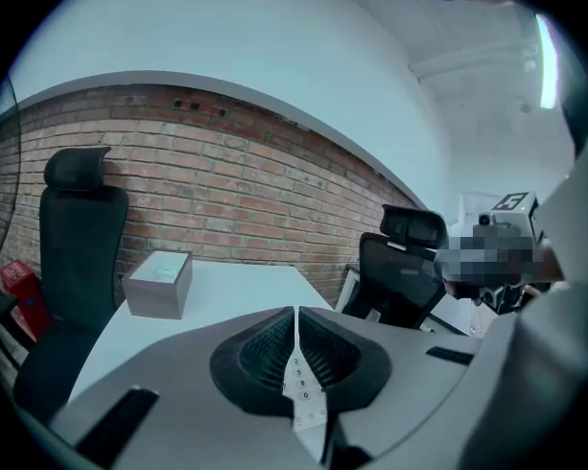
Which is nearer in depth, point (235, 296) or point (237, 244)? That's point (235, 296).
the depth at point (392, 128)? 28.1 inches or so.
Checking: how far is point (304, 123) from my camera right now? Depth: 21.6 inches.
